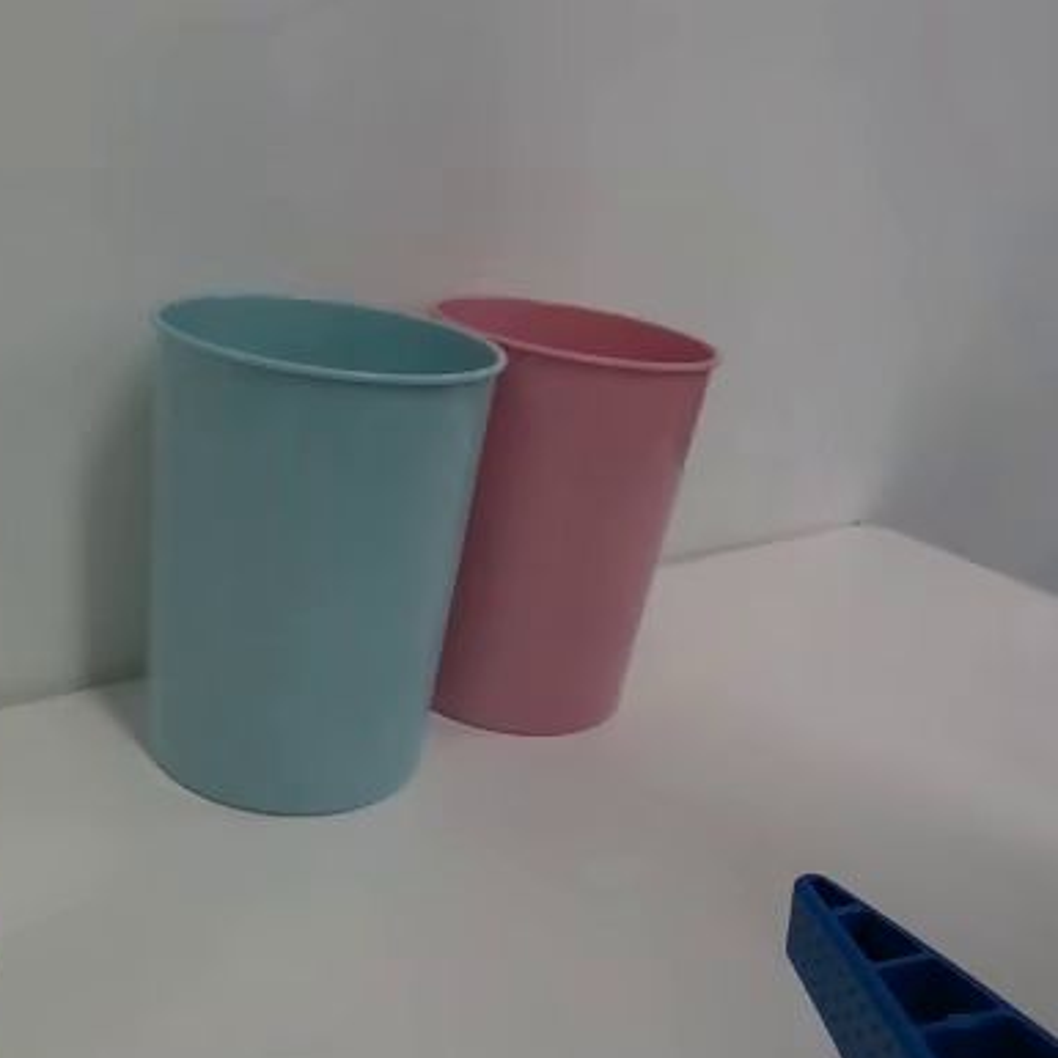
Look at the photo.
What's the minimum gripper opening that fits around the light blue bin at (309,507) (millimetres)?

143

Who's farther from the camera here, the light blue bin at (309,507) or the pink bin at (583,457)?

pink bin

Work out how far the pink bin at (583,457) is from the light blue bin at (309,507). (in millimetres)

170

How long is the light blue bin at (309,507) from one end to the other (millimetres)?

267

